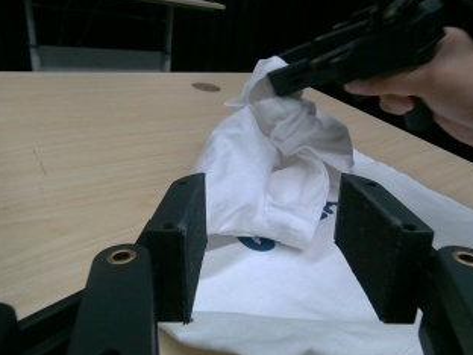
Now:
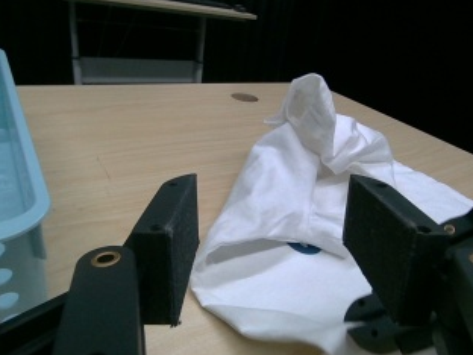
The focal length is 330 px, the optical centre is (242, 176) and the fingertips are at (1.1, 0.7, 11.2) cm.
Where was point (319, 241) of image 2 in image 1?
[275, 234]
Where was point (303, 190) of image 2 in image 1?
[259, 179]
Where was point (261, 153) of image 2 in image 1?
[216, 138]
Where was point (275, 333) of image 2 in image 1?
[216, 341]
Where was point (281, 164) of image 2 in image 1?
[237, 150]
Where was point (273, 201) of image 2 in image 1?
[226, 192]
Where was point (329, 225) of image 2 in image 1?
[286, 216]
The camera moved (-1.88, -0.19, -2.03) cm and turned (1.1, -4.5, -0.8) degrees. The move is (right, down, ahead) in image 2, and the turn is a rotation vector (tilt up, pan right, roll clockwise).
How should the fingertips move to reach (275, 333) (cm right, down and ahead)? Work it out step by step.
Same point in image 1: (216, 341)
Lens distortion: small
With the camera's turn undone = (216, 341) rotated by (-1.1, 4.5, 0.8) degrees = (239, 348)
Shift in x = 239 - 275 = -36 px
Pixels from centre = 239 - 242 = -3 px
Depth = (focal length * move right - pixels from centre * move ahead) / shift = (330 * (-1.88) - (-3) * (-2.03)) / (-36) = (-620.4 - 6.09) / (-36) = -626.49 / (-36) = 17.4 cm
Right of the camera = (x - centre x) * depth / focal length = (275 - 242) * 17.4 / 330 = 1.7 cm
Down from the camera = (y - centre y) * depth / focal length = (333 - 176) * 17.4 / 330 = 8.3 cm
Offset = (right, down, depth) - fingertips = (1.7, 8.3, 17.4) - (1.1, 0.7, 11.2) = (0.6, 7.6, 6.2) cm
Would the fingertips close on that exact spot? no
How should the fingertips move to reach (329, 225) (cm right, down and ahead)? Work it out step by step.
Same point in image 1: (286, 216)
Lens distortion: small
With the camera's turn undone = (286, 216) rotated by (-1.1, 4.5, 0.8) degrees = (312, 224)
Shift in x = 312 - 329 = -17 px
Pixels from centre = 312 - 242 = 70 px
Depth = (focal length * move right - pixels from centre * move ahead) / shift = (330 * (-1.88) - 70 * (-2.03)) / (-17) = (-620.4 - (-142.1)) / (-17) = -478.3 / (-17) = 28.1 cm
Right of the camera = (x - centre x) * depth / focal length = (329 - 242) * 28.1 / 330 = 7.4 cm
Down from the camera = (y - centre y) * depth / focal length = (225 - 176) * 28.1 / 330 = 4.2 cm
Offset = (right, down, depth) - fingertips = (7.4, 4.2, 28.1) - (1.1, 0.7, 11.2) = (6.3, 3.5, 16.9) cm
Would the fingertips close on that exact spot? no
